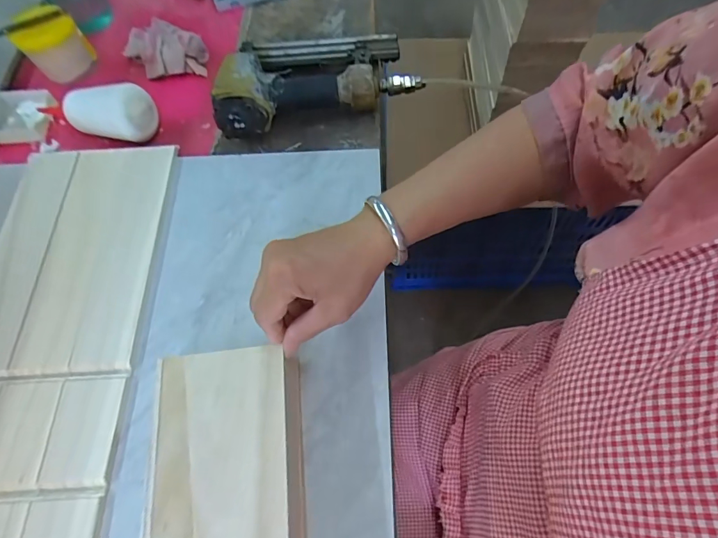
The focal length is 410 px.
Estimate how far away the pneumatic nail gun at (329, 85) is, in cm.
52.0
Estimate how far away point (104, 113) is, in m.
0.479
